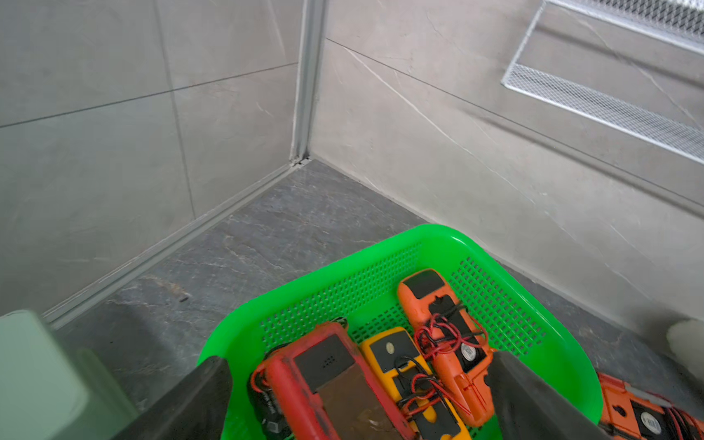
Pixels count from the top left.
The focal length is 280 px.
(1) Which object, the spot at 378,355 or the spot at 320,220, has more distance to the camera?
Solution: Probably the spot at 320,220.
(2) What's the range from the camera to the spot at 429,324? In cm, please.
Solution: Its depth is about 34.3cm.
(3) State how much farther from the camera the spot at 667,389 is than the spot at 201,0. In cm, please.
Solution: Something like 7.5cm.
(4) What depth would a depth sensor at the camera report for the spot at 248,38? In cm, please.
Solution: That's 43.0cm.
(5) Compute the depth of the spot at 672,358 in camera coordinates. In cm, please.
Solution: Roughly 46.5cm from the viewpoint.
